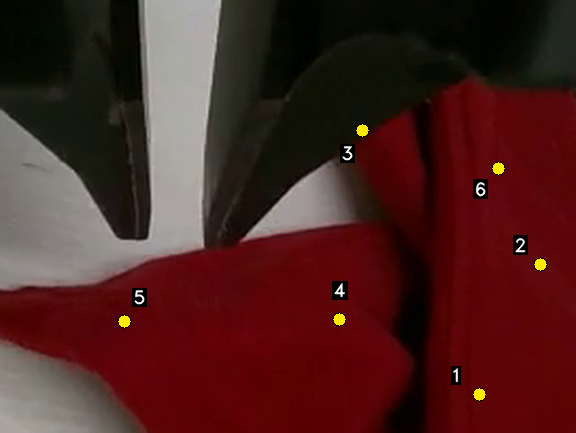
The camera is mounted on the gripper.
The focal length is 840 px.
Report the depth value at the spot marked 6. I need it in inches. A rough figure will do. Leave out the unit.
10
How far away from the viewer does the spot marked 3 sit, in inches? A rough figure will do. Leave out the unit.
4
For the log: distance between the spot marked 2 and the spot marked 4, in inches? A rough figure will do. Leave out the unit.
3
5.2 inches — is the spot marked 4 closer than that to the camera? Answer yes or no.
No
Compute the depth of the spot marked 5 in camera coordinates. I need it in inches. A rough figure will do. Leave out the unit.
7
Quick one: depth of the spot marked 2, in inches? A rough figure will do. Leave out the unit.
10
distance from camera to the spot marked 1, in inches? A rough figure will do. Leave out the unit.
9
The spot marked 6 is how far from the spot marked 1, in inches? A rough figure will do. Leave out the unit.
3
